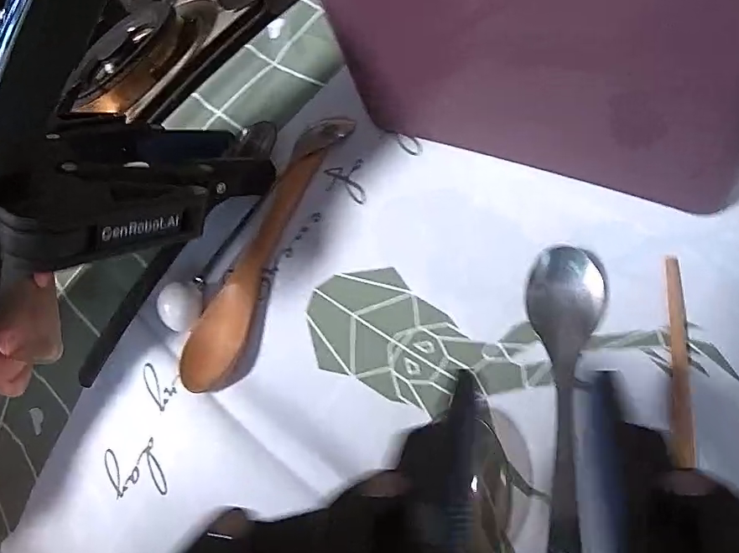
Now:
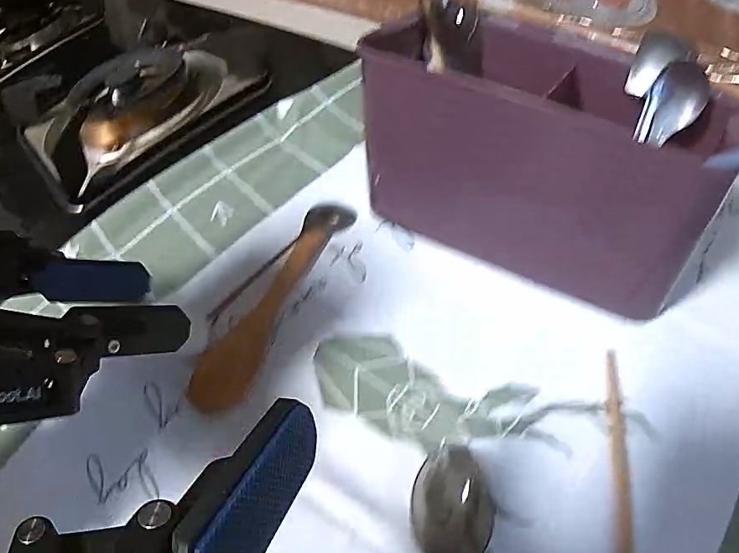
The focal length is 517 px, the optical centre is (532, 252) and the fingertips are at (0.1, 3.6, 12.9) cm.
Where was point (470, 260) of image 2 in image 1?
[489, 161]
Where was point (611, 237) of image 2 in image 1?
[649, 102]
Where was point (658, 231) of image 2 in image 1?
[717, 82]
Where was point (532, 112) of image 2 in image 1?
out of view
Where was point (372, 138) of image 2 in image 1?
[343, 30]
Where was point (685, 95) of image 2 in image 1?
out of view
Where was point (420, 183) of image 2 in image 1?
[413, 73]
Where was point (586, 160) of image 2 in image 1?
[607, 3]
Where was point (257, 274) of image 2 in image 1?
[246, 219]
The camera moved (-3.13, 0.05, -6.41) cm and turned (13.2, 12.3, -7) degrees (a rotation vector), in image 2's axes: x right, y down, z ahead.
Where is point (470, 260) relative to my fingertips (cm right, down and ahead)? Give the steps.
Same point in image 1: (489, 161)
Lens distortion: small
Without the rotation = (489, 161) rotated by (-13.2, -12.3, 7) degrees = (379, 268)
Parallax in x = 379 - 470 = -91 px
Pixels from centre = 379 - 532 = -153 px
Depth = (focal length * move right - pixels from centre * move ahead) / parallax = (517 * (-3.13) - (-153) * (-6.41)) / (-91) = (-1618.21 - 980.73) / (-91) = -2598.94 / (-91) = 28.6 cm
Right of the camera = (x - centre x) * depth / focal length = (470 - 532) * 28.6 / 517 = -3.4 cm
Down from the camera = (y - centre y) * depth / focal length = (260 - 252) * 28.6 / 517 = 0.4 cm
Offset = (right, down, depth) - fingertips = (-3.4, 0.4, 28.6) - (0.1, 3.6, 12.9) = (-3.5, -3.2, 15.7) cm
Would the fingertips close on that exact spot? no
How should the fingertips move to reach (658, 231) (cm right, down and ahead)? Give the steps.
Same point in image 1: (717, 82)
Lens distortion: too large to triangulate
Depth by eye ≈ 22.7 cm
Right of the camera = (x - centre x) * depth / focal length = (658 - 532) * 22.7 / 517 = 5.5 cm
Down from the camera = (y - centre y) * depth / focal length = (231 - 252) * 22.7 / 517 = -0.9 cm
Offset = (right, down, depth) - fingertips = (5.5, -0.9, 22.7) - (0.1, 3.6, 12.9) = (5.4, -4.5, 9.8) cm
Would the fingertips close on that exact spot? no
